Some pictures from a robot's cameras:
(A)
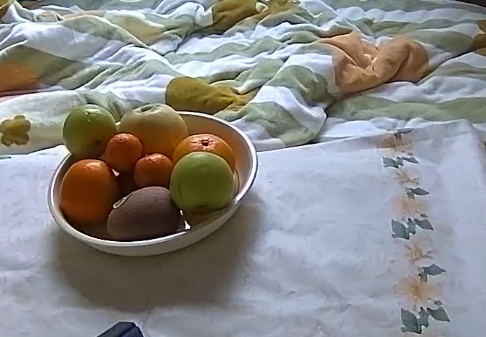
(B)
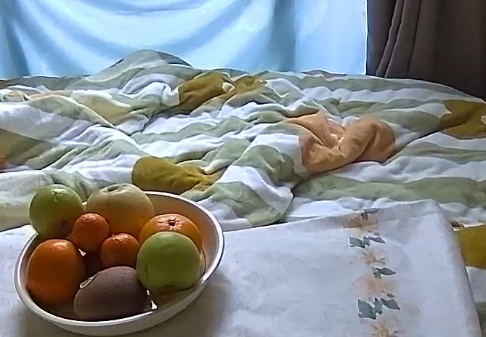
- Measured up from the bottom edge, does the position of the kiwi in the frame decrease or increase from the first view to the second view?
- decrease
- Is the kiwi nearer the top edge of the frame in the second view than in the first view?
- no
